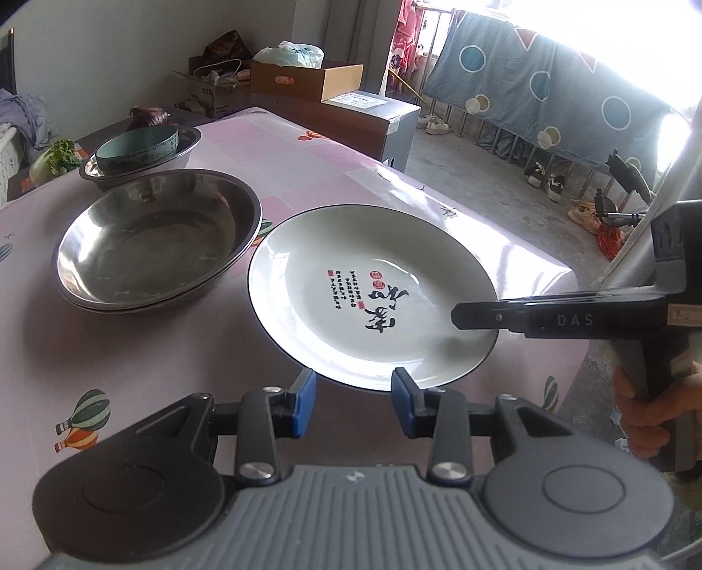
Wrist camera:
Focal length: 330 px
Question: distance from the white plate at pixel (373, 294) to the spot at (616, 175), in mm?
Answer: Close to 1783 mm.

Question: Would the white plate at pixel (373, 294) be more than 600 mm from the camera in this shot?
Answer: Nope

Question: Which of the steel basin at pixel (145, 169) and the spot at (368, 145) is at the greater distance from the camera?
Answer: The spot at (368, 145), by depth.

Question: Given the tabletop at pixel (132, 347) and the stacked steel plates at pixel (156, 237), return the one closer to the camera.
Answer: the tabletop

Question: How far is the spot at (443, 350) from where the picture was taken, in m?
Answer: It's about 0.212 m away.

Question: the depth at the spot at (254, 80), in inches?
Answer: I'd estimate 36.6 in.

